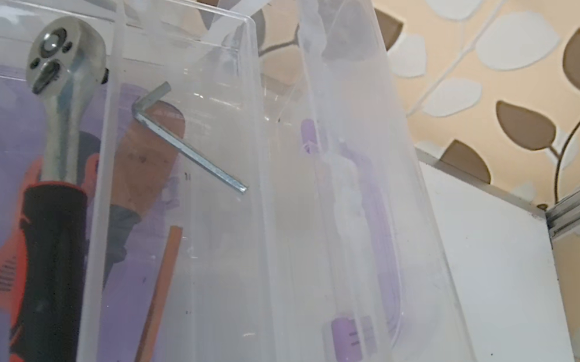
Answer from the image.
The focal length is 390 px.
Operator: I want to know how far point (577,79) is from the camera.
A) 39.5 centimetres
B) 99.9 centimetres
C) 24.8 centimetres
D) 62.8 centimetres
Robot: A) 39.5 centimetres
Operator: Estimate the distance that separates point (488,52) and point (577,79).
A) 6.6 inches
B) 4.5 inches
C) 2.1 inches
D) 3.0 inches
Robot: B) 4.5 inches
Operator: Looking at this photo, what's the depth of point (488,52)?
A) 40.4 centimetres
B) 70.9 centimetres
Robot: A) 40.4 centimetres
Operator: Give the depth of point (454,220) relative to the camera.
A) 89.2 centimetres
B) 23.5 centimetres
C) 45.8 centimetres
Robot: C) 45.8 centimetres
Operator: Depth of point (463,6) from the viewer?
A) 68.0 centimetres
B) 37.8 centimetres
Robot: B) 37.8 centimetres
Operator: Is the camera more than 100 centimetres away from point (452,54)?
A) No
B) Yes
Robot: A) No
